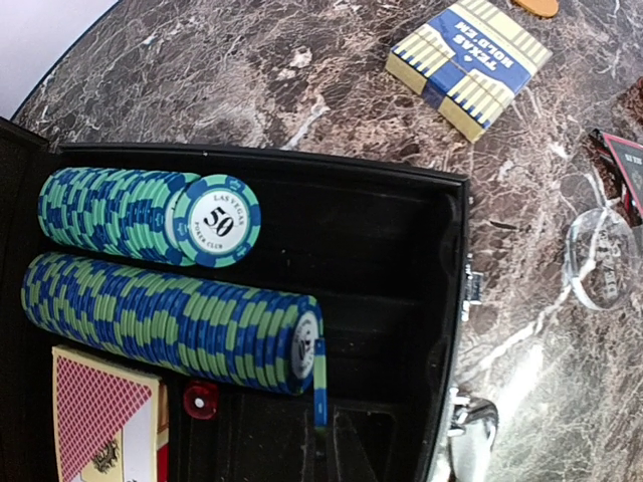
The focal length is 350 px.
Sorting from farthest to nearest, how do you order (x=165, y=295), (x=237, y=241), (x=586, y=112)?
(x=586, y=112) > (x=237, y=241) > (x=165, y=295)

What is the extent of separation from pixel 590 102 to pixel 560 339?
163mm

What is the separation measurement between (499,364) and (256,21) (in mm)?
244

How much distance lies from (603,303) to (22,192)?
1.067 ft

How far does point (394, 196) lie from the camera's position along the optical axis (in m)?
0.141

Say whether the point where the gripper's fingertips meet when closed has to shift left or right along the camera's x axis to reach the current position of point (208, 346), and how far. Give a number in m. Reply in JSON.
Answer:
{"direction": "left", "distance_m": 0.039}

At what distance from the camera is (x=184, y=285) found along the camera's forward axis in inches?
4.88

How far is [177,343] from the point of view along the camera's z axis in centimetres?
11.5

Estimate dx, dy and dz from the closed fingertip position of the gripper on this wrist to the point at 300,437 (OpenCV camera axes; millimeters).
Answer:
(-5, -7, -18)

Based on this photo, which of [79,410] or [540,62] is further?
[540,62]

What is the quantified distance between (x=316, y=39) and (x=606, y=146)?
0.195 meters

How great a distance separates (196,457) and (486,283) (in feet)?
0.546

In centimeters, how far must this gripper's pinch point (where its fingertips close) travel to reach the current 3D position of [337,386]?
5.0

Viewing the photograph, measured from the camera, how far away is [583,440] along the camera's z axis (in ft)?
0.454

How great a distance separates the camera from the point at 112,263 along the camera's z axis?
0.438ft

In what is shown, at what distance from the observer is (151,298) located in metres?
0.119

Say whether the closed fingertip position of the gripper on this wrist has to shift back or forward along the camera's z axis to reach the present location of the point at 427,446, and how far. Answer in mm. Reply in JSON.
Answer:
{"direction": "forward", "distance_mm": 18}

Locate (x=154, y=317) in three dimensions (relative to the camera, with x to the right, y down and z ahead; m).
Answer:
(-0.058, 0.028, 0.115)

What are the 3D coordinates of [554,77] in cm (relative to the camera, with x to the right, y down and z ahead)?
(16.4, -11.2, 17.6)

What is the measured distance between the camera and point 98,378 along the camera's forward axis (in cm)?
12.9

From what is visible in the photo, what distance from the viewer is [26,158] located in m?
0.136

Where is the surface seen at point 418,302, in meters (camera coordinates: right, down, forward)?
(0.042, 0.024, 0.133)

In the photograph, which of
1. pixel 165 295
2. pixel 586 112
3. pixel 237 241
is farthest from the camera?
pixel 586 112

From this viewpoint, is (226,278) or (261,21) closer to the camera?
(226,278)

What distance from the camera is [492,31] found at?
0.160 m

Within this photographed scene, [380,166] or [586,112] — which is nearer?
[380,166]

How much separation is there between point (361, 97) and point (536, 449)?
0.220m
